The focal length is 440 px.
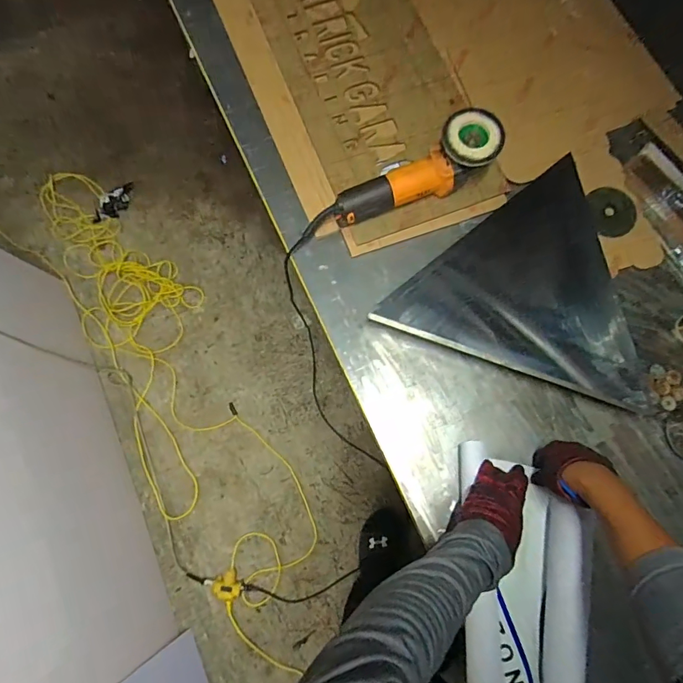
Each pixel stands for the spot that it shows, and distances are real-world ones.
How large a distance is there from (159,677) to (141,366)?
2.996 feet

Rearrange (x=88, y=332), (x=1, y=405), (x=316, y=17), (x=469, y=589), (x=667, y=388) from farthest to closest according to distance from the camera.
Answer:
(x=88, y=332) → (x=1, y=405) → (x=316, y=17) → (x=667, y=388) → (x=469, y=589)

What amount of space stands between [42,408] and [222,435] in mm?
493

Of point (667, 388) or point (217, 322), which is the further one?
point (217, 322)

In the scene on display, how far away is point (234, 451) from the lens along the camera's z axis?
56.83 inches

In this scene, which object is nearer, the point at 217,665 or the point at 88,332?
the point at 217,665

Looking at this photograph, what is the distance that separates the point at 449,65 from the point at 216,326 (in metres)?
1.055

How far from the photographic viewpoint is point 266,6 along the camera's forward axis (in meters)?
0.922

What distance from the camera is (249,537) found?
1355 millimetres

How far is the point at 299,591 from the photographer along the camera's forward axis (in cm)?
131.1

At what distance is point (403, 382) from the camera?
71.9cm

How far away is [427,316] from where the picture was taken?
2.329 feet

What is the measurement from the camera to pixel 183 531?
1365 millimetres

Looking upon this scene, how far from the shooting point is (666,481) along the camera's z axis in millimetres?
668

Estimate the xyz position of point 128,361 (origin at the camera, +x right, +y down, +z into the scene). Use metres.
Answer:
(-0.716, 0.077, 1.527)

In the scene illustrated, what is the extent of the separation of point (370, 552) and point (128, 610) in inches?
26.88

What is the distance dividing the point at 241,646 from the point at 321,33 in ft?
5.166

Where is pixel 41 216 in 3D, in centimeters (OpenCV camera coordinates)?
(-108.3, -44.2, 169.7)

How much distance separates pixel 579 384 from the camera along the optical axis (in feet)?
2.287

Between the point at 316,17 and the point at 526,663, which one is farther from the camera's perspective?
the point at 316,17

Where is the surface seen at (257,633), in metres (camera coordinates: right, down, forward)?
(-0.249, 0.881, 1.273)

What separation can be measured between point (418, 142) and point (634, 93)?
418 millimetres

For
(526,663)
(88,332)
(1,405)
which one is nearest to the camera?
(526,663)
